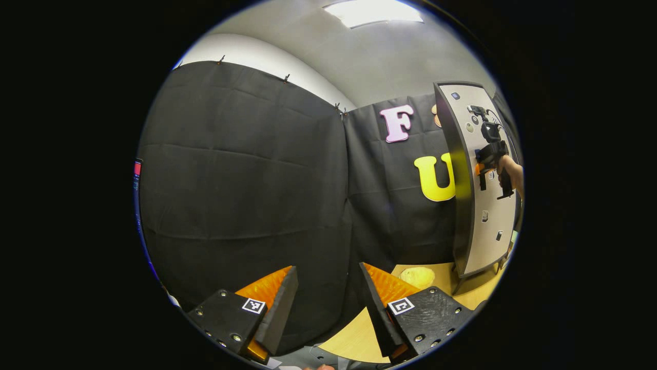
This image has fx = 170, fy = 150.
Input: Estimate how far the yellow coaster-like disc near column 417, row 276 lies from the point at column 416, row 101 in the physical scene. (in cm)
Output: 125.3 centimeters.
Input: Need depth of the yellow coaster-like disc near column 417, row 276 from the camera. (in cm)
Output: 53.2 centimeters.
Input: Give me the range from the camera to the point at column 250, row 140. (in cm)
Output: 79.9 centimeters.
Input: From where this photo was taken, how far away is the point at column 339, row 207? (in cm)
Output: 115.7 centimeters.
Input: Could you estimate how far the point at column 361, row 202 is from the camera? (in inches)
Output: 43.8 inches.
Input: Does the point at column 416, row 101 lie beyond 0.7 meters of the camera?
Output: Yep.
